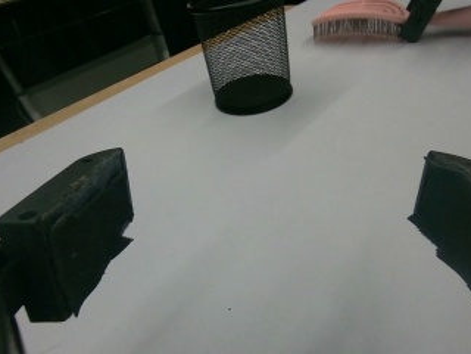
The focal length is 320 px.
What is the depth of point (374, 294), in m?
0.155
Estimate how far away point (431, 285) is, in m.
0.153
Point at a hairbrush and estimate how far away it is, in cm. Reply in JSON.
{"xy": [379, 18], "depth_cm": 38.4}
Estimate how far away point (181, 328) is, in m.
0.157
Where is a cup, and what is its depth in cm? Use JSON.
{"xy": [240, 25], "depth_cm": 26.4}
